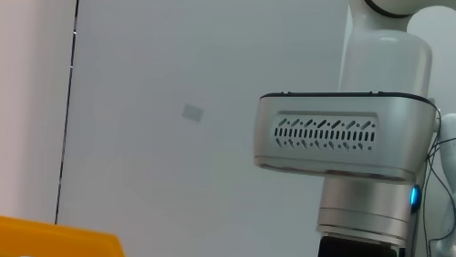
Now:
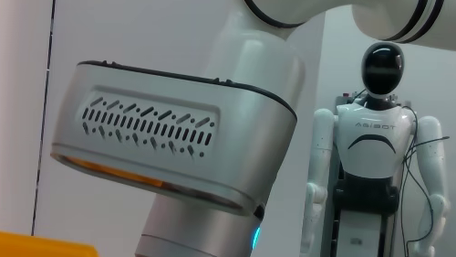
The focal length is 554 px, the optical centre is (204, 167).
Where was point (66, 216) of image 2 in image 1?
[88, 208]
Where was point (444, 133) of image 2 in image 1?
out of view
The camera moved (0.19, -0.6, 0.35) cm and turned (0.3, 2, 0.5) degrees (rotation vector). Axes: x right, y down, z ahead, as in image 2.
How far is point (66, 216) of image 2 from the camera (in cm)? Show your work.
Match in image 1: (88, 208)
Lens distortion: small
With the camera's turn undone = (88, 208) rotated by (-0.3, -2, -0.5) degrees = (68, 212)
Disparity in y = 212 - 216 = -4 px, too small to triangulate
Estimated depth: about 82.1 cm
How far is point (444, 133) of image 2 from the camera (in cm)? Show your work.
Match in image 1: out of view, so can't triangulate
Estimated depth: about 247.1 cm
